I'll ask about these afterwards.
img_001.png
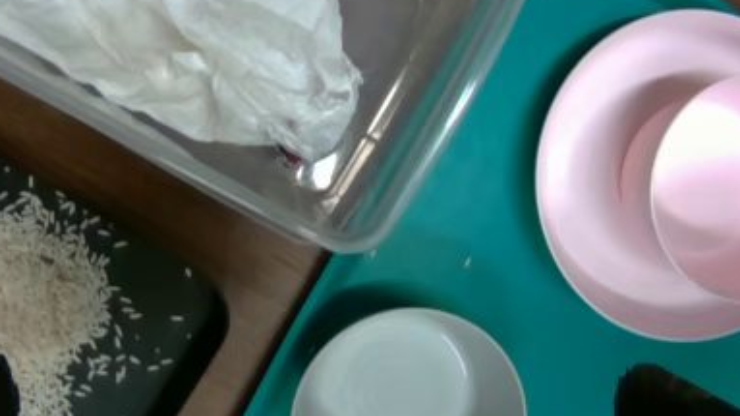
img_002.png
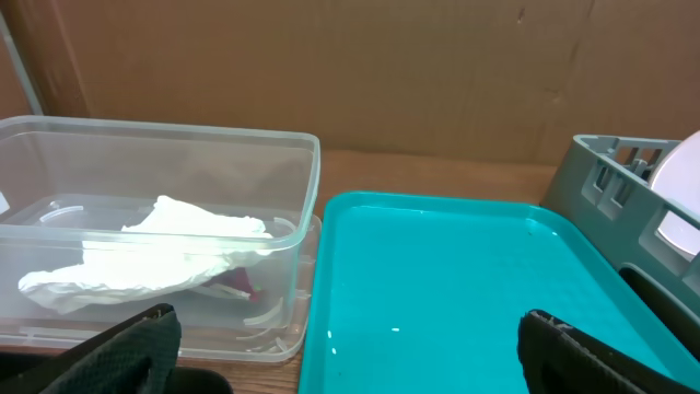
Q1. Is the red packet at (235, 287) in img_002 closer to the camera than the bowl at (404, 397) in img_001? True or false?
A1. true

